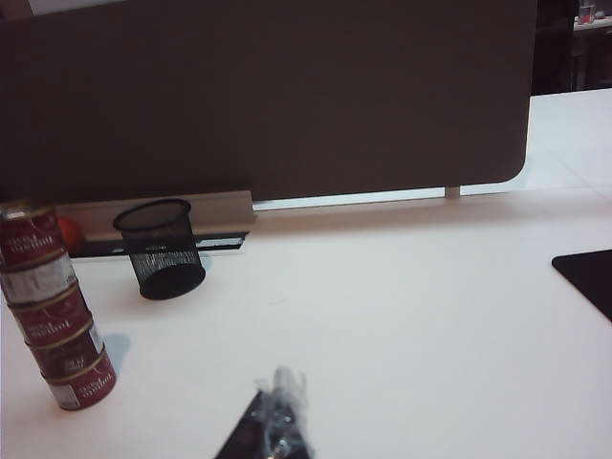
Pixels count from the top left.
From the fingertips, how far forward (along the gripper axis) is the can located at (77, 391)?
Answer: 18.6 cm
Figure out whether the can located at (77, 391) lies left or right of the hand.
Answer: left
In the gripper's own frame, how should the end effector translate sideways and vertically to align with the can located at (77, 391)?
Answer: left by 20.0 cm, then down by 24.1 cm
